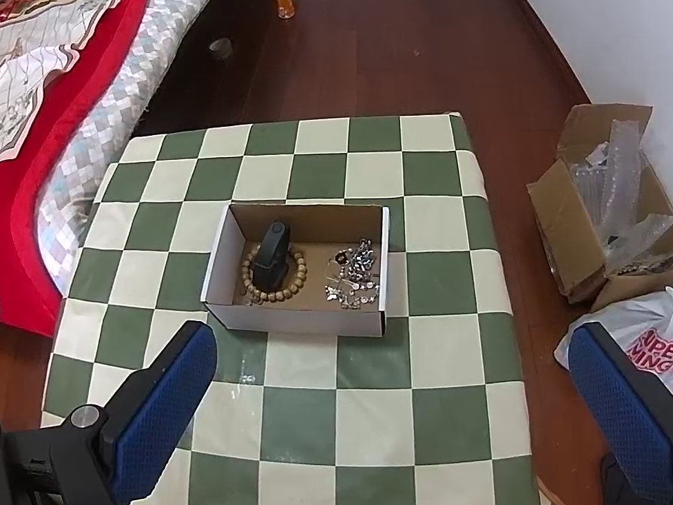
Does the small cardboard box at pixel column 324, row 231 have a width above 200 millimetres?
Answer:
no
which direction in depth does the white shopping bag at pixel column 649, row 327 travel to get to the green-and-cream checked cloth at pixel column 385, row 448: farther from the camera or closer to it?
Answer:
closer
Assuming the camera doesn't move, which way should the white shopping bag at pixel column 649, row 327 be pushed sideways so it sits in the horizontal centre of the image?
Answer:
left
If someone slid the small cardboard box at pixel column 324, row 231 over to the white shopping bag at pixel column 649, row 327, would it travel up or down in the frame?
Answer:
down
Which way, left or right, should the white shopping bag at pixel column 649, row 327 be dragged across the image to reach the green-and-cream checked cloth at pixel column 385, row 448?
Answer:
left
